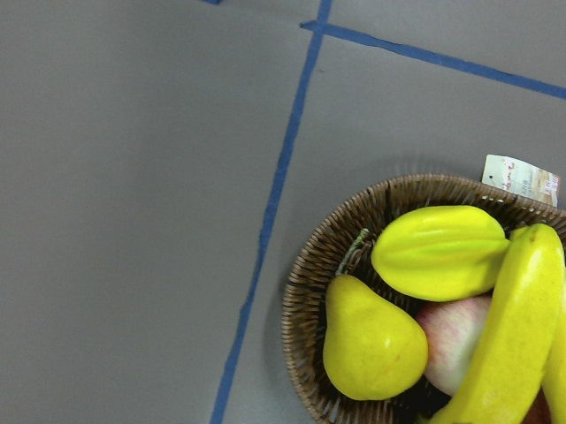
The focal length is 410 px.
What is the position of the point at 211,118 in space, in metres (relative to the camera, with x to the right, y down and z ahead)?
(-0.063, -0.080, 0.354)

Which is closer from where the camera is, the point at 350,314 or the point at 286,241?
the point at 350,314

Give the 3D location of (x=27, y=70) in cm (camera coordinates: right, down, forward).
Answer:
(-21.8, -12.0, 34.6)

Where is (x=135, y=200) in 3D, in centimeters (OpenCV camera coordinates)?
(-12.7, -0.8, 35.0)

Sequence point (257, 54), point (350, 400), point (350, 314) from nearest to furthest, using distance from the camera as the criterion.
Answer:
point (350, 314), point (350, 400), point (257, 54)

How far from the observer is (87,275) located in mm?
348

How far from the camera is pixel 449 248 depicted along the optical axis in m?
0.289

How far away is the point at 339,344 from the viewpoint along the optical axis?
285 mm

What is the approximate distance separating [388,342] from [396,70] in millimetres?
232

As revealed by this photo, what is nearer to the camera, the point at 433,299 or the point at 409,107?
the point at 433,299

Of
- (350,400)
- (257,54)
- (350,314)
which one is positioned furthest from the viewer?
(257,54)

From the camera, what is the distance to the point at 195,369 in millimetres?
350

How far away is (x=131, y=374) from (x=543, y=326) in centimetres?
31.4

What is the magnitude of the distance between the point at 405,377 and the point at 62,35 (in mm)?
384

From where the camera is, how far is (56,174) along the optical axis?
1.138 ft

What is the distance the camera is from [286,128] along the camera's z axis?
35.7 cm

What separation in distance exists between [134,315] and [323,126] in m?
0.230

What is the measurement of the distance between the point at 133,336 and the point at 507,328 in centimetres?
28.7

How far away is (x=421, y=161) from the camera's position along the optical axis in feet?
1.190

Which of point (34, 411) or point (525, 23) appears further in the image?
point (525, 23)

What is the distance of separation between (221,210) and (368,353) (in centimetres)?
16.7

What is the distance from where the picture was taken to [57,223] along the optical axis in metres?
0.347

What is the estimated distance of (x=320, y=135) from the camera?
358mm
